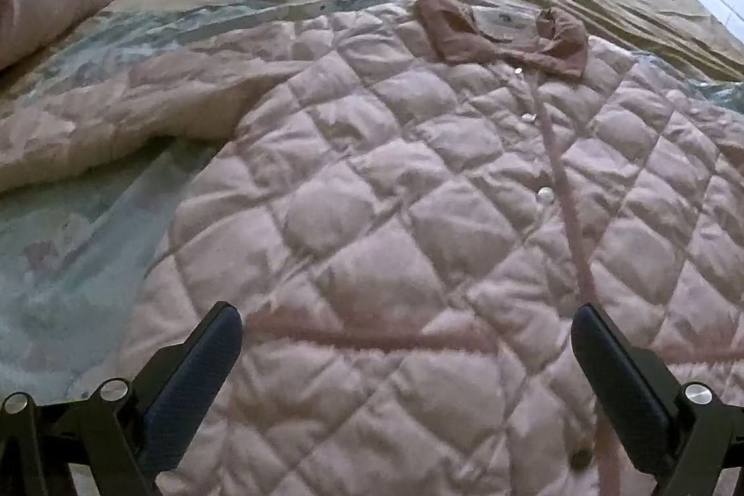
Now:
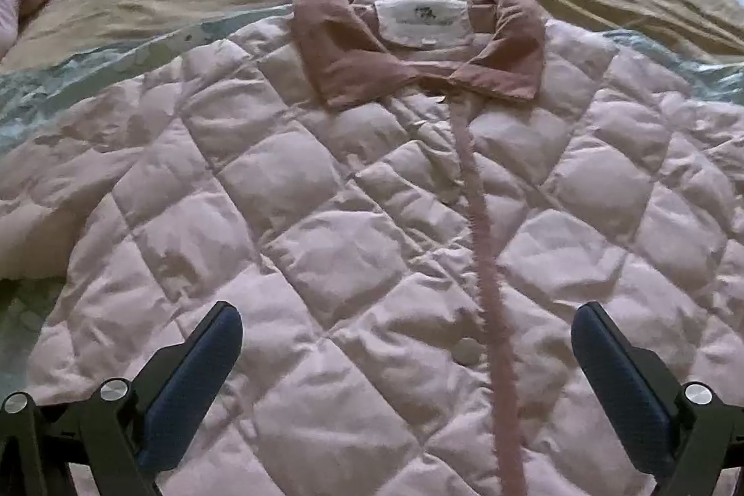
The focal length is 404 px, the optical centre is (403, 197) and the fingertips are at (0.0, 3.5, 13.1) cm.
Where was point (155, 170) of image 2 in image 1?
[324, 75]
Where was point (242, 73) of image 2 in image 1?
[381, 32]
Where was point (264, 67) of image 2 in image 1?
[398, 31]
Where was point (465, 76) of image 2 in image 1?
[535, 59]
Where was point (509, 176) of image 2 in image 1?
[566, 117]
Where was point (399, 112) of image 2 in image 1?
[493, 71]
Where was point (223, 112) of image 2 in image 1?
[372, 52]
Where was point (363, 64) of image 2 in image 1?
[469, 40]
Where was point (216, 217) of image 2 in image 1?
[371, 108]
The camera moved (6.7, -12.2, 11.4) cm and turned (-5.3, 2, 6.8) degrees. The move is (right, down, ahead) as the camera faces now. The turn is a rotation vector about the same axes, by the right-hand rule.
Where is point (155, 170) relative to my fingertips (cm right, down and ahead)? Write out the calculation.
In image 1: (324, 75)
Lens distortion: too large to triangulate
Estimated depth ≈ 24.6 cm
Right of the camera ≈ -17.5 cm
Down from the camera ≈ -1.9 cm
Offset = (right, down, depth) − fingertips = (-17.5, -1.9, 24.6) − (0.0, 3.5, 13.1) = (-17.5, -5.4, 11.5) cm
Between the fingers? no
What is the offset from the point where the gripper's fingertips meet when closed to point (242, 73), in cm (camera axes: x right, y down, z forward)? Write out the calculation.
In image 1: (381, 32)
Lens distortion: too large to triangulate
Estimated depth ≈ 30.0 cm
Right of the camera ≈ -13.2 cm
Down from the camera ≈ -10.2 cm
Offset = (right, down, depth) − fingertips = (-13.2, -10.2, 30.0) − (0.0, 3.5, 13.1) = (-13.2, -13.7, 16.9) cm
Between the fingers? no
